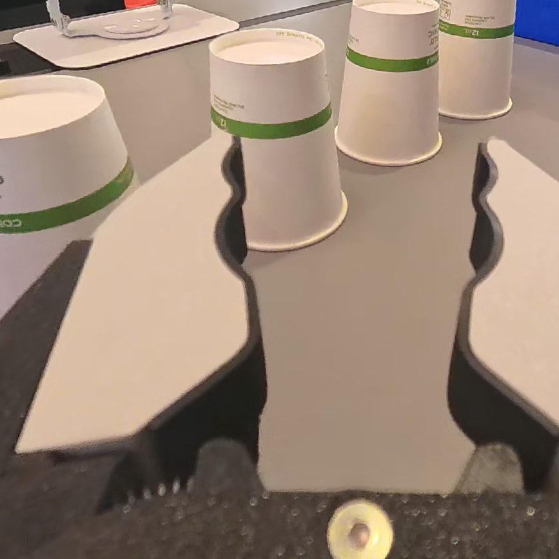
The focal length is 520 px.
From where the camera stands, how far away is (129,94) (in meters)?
0.494

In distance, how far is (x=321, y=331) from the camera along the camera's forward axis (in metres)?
0.270

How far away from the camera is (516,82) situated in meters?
0.479

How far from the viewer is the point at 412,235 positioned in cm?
31.6

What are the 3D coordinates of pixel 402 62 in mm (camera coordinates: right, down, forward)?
(85, -153, 328)

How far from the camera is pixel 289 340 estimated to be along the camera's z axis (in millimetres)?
268

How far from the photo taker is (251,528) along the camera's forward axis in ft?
0.185

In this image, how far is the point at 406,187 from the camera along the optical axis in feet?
1.166

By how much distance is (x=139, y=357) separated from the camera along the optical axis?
7.7 centimetres

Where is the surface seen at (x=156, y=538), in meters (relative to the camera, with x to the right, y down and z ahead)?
(-0.010, 0.023, 0.057)

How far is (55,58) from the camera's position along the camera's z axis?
0.559m
